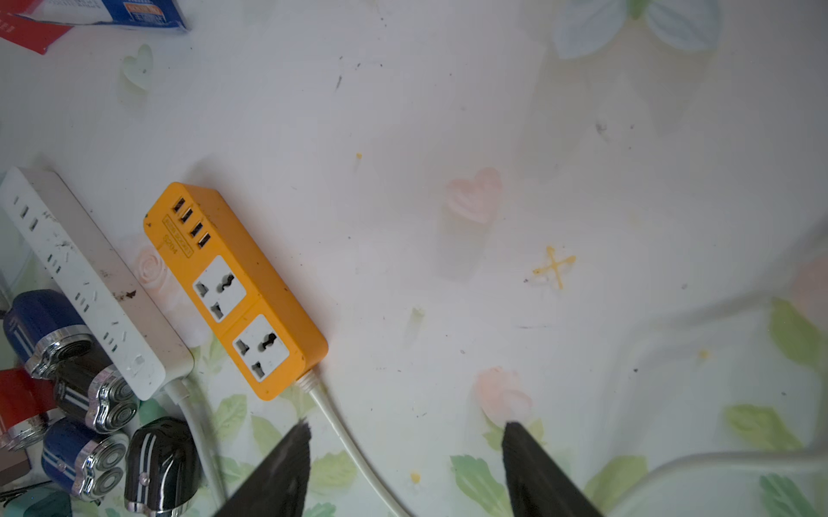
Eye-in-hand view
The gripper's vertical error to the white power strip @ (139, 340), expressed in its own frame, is 6.5 cm down.
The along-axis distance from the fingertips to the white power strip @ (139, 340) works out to 12.3 cm.
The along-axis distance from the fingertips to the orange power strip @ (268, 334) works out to 10.1 cm.
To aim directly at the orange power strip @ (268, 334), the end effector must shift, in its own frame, down.
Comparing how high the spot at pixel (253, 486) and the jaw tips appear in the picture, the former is lower.
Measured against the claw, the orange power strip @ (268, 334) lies left.
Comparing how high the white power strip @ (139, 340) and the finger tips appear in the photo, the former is higher.
